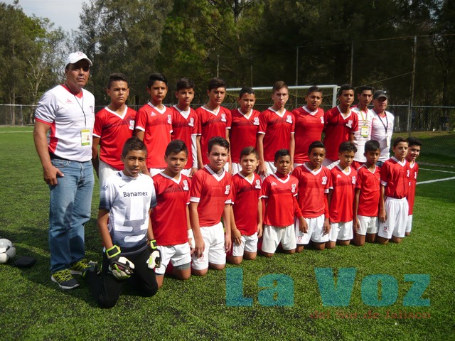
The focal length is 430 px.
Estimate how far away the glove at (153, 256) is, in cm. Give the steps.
Edge pixels: (155, 240), (152, 269)
True span: about 20.7 cm
Span in the image = sqrt((155 - 152)^2 + (269 - 240)^2) = 29 px
Depth = focal length * true span / span in the image = 430 * 20.7 / 29 = 306.9 cm
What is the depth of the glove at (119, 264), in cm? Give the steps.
Edge pixels: (106, 249), (129, 277)
True span: about 24.1 cm
Span in the image = sqrt((129 - 106)^2 + (277 - 249)^2) = 36 px
Depth = focal length * true span / span in the image = 430 * 24.1 / 36 = 287.9 cm
